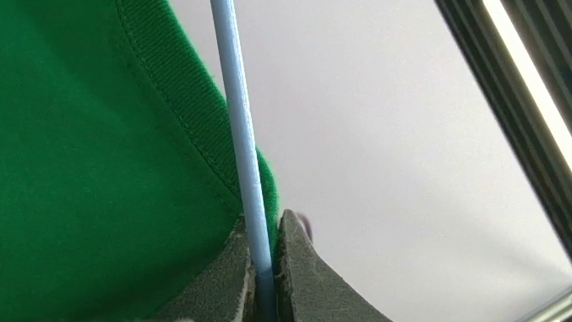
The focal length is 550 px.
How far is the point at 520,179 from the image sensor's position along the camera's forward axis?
104.9 centimetres

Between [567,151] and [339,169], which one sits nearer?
[339,169]

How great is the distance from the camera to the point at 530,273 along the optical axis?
3.512 ft

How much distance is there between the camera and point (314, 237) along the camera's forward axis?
0.989m

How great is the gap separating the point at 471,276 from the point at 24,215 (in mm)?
1012

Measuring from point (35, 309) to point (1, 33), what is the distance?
0.077 meters

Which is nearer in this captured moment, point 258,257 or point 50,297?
point 258,257

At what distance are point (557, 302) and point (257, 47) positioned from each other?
0.762 m

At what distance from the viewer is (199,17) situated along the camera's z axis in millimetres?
931

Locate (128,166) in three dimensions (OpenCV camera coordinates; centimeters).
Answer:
(-4.3, 0.2, 14.9)

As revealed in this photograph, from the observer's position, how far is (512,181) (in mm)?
1046

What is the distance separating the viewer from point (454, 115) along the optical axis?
101.3cm

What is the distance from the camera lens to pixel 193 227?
15.0cm

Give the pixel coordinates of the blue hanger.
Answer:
(229, 64)

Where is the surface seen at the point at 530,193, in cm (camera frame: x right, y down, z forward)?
(46.4, 6.1, 105.5)

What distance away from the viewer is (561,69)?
292.5cm

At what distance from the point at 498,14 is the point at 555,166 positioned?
1.070 m

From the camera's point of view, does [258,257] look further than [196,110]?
No
